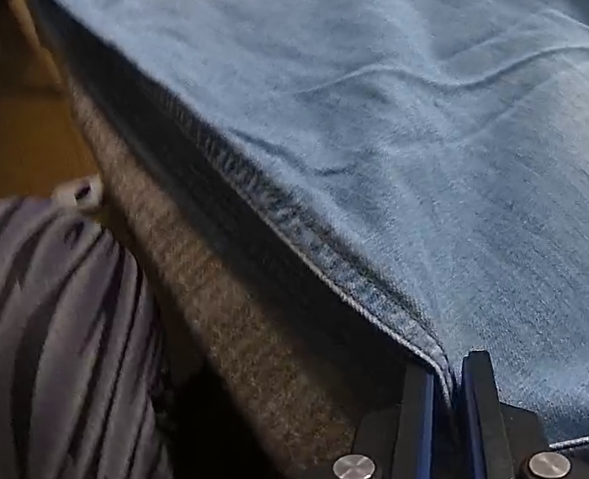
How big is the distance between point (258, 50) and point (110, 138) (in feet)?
0.270

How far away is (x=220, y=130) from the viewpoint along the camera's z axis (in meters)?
0.180

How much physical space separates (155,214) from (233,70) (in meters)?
0.064

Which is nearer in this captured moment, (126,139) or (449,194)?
(449,194)

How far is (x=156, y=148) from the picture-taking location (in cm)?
20.8

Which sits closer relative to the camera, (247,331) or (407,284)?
(407,284)

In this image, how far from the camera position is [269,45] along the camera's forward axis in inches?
7.92

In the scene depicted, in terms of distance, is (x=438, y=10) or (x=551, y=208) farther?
(x=438, y=10)

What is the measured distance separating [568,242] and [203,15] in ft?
0.596

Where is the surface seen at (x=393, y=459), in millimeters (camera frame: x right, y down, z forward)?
(15, 37, 80)

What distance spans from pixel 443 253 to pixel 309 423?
66 mm

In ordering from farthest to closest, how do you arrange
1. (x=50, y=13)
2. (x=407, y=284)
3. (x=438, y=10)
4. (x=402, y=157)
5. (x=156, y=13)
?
(x=50, y=13), (x=156, y=13), (x=438, y=10), (x=402, y=157), (x=407, y=284)

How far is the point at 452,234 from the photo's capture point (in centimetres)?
14.8

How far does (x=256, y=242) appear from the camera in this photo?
17.2 centimetres

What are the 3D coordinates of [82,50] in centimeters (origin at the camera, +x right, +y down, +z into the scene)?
(-11.8, -9.6, 24.8)

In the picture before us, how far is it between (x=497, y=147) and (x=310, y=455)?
0.372ft

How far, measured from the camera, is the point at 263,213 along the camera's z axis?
16.2 centimetres

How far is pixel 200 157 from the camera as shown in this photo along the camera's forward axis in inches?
7.39

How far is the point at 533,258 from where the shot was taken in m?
0.139

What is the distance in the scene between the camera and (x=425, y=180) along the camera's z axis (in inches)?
6.16

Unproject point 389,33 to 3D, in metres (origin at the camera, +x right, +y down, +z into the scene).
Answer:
(0.034, -0.080, 0.189)

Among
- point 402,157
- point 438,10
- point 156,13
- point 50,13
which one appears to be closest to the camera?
point 402,157

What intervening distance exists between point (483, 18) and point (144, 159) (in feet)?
0.486
